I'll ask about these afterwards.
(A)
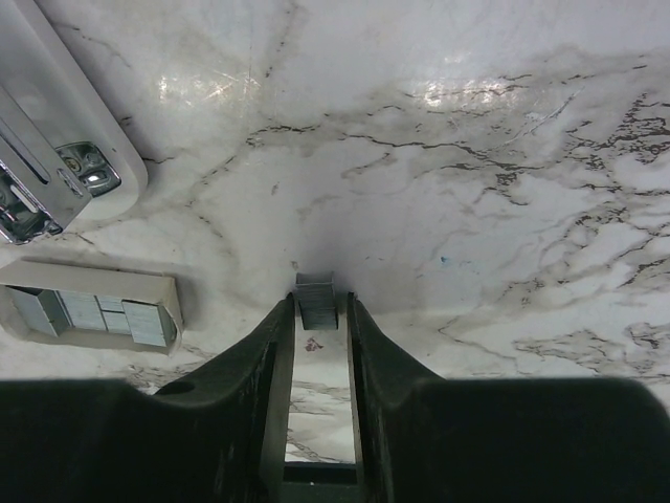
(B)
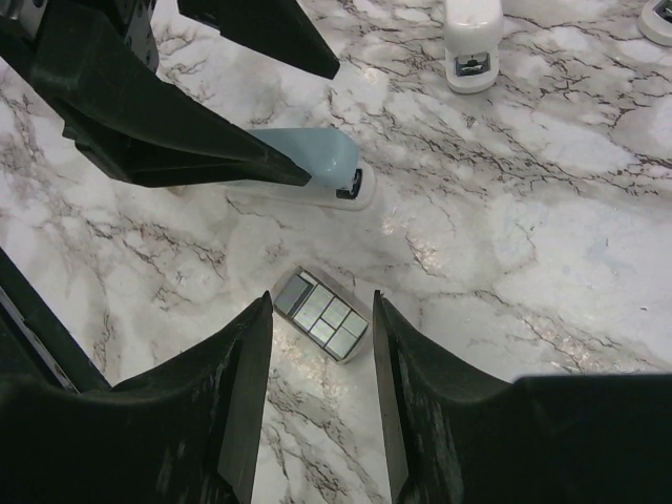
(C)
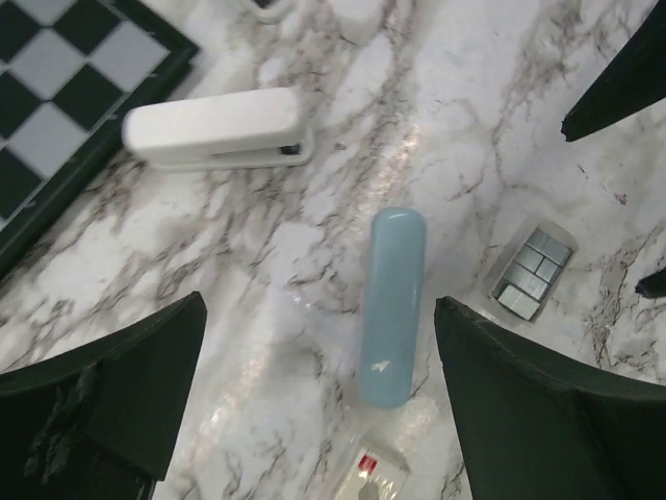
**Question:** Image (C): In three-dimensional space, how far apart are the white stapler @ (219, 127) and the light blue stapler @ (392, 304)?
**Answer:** ~13.2 cm

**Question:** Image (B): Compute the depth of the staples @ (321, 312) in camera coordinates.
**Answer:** Roughly 23.7 cm from the viewpoint.

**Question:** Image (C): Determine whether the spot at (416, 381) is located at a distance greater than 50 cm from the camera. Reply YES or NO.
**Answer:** NO.

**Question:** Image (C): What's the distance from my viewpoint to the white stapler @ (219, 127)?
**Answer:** Close to 21.9 cm.

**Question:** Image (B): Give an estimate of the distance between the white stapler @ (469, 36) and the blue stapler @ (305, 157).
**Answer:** ~10.1 cm

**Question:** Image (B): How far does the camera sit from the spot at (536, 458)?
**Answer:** I'd say 3.4 cm.

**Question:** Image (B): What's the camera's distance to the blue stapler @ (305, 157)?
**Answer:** It's roughly 20.9 cm from the lens.

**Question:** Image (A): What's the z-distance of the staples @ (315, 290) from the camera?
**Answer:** Looks like 14.0 cm.

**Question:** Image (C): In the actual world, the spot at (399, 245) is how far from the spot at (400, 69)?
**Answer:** The distance is about 13.7 cm.

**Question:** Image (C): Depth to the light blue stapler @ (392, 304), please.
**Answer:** Around 20.5 cm.

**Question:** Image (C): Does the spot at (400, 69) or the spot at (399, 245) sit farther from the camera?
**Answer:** The spot at (400, 69) is farther.

